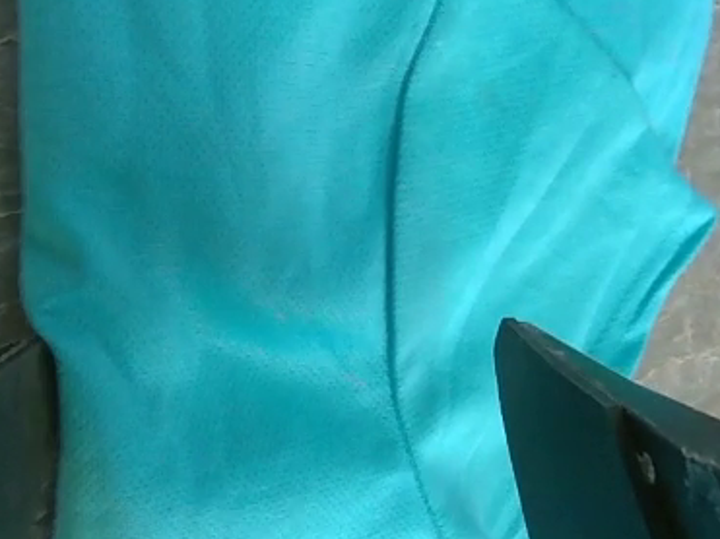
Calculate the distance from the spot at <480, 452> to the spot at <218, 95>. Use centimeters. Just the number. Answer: 12.2
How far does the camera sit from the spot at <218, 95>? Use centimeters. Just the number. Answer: 14.7
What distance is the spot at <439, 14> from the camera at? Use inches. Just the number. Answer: 6.9
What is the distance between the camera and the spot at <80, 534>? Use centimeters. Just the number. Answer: 14.4
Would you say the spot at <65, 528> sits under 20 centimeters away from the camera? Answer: Yes.
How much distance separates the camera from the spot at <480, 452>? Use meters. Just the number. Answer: 0.212
